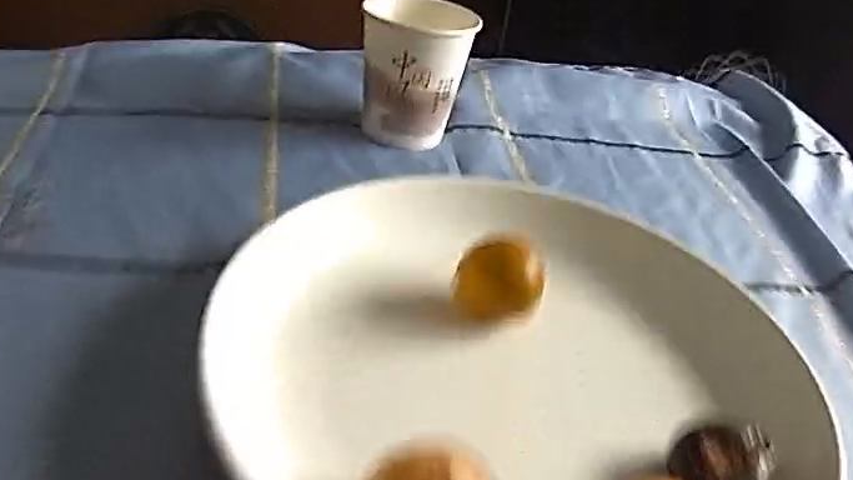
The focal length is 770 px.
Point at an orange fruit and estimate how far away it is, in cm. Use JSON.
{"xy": [497, 279], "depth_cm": 33.3}
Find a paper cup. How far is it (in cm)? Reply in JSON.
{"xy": [419, 85], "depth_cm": 44.5}
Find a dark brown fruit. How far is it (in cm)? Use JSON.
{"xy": [722, 464], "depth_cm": 26.2}
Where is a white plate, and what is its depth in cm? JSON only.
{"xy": [341, 301], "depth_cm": 33.1}
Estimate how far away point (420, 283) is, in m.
0.36
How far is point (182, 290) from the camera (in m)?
0.34
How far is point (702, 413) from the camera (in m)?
0.32
